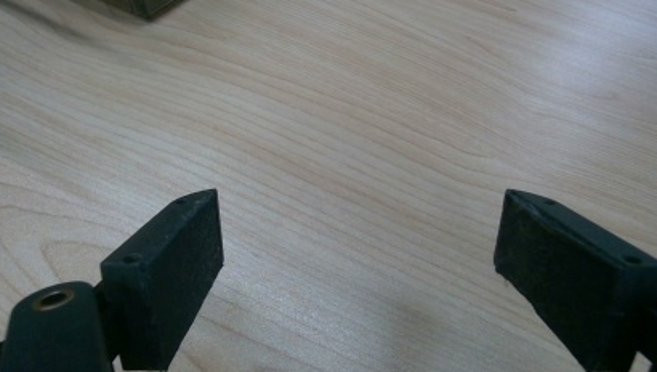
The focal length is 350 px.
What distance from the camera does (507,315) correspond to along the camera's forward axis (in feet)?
0.43

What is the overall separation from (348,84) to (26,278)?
0.16m

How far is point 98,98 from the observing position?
0.539 ft

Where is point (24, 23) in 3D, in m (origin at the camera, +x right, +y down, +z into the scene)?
(-0.163, -0.088, 0.186)

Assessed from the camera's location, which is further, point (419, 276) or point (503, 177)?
point (503, 177)

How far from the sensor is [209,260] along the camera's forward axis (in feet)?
0.29

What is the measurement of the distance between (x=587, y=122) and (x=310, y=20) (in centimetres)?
17.3

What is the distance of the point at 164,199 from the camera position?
0.460 feet

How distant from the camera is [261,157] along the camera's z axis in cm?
15.6

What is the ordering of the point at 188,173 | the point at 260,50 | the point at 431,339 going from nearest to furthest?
1. the point at 431,339
2. the point at 188,173
3. the point at 260,50

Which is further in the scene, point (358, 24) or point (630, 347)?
point (358, 24)

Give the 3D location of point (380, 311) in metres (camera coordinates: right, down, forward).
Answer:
(0.019, 0.045, 0.125)

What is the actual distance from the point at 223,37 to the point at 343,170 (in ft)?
0.36

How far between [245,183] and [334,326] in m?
0.07

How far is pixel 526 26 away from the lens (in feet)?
0.79

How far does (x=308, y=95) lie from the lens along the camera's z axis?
181mm

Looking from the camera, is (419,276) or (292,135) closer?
(419,276)

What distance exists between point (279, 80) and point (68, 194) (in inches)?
4.25

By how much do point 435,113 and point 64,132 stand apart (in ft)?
0.58

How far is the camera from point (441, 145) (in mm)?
172

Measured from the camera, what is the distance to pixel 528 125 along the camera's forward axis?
18.7 cm

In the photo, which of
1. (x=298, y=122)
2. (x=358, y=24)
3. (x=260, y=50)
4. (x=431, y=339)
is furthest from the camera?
(x=358, y=24)

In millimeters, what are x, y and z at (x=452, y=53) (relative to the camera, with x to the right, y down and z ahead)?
(77, -82, 215)
